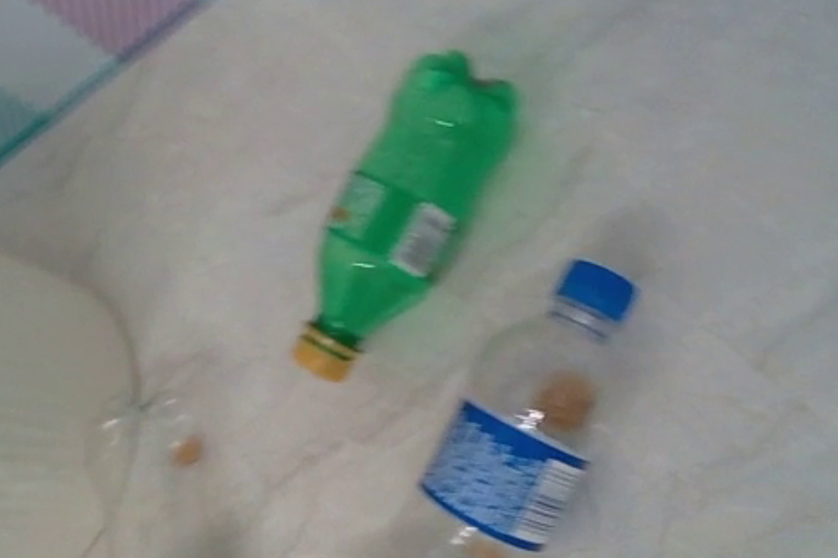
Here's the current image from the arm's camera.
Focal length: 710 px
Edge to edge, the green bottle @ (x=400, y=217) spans 2 inches.
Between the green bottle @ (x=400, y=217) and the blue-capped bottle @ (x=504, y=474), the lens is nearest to the blue-capped bottle.
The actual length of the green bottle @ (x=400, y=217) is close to 6 inches.
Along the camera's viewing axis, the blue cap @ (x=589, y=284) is 11 inches out.
